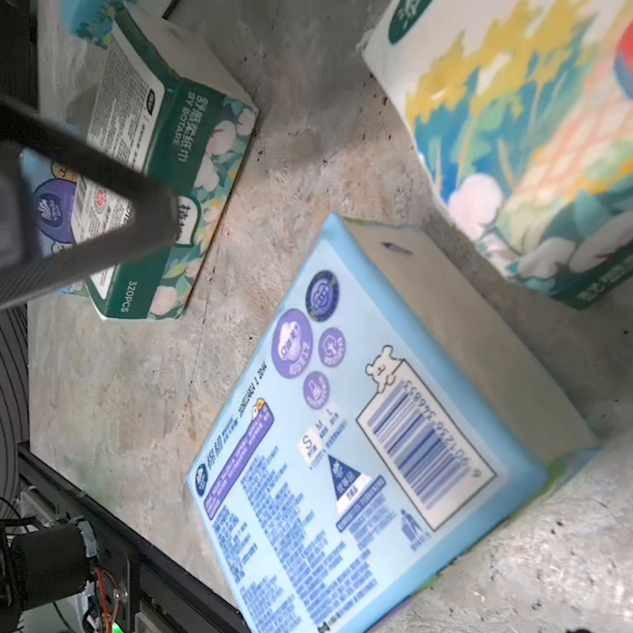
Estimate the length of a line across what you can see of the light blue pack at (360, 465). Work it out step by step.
Physical size: about 9.1 cm
Edges: (259, 343), (444, 568)
Size in the image = sqrt((444 - 259)^2 + (568 - 343)^2) = 291 px
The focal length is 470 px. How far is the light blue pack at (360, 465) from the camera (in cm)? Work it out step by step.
Depth = focal length * physical size / size in the image = 470 * 9.1 / 291 = 14.7 cm
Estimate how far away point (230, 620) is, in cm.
29.2
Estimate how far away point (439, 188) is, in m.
0.122
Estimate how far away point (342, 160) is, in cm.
21.8
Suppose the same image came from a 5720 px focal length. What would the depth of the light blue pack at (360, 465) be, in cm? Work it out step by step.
Depth = focal length * physical size / size in the image = 5720 * 9.1 / 291 = 178.9 cm
